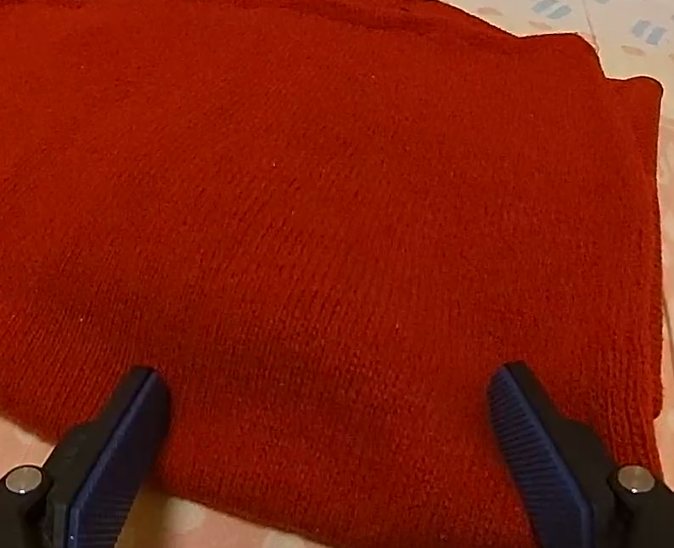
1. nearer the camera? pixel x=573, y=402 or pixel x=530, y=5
The nearer to the camera, of pixel x=573, y=402 and pixel x=530, y=5, is pixel x=573, y=402.
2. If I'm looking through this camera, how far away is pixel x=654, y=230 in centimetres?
In this image, the depth of pixel x=654, y=230 is roughly 13.9 centimeters.
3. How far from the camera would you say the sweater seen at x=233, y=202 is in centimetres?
The sweater seen at x=233, y=202 is at a depth of 14.3 centimeters.
